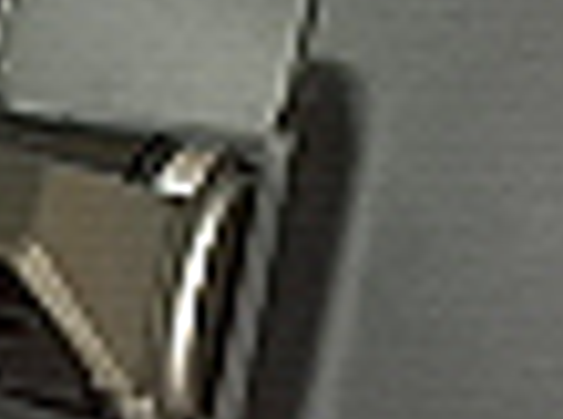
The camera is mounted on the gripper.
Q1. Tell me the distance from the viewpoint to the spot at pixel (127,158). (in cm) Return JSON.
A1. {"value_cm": 36.7}

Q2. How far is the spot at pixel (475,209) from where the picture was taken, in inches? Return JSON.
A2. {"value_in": 15.6}

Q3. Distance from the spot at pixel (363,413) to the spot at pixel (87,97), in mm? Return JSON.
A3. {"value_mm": 212}

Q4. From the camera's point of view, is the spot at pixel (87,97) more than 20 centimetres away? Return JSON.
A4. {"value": true}

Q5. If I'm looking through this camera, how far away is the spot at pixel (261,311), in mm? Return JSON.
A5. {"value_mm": 379}

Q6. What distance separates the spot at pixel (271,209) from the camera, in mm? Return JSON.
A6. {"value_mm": 376}

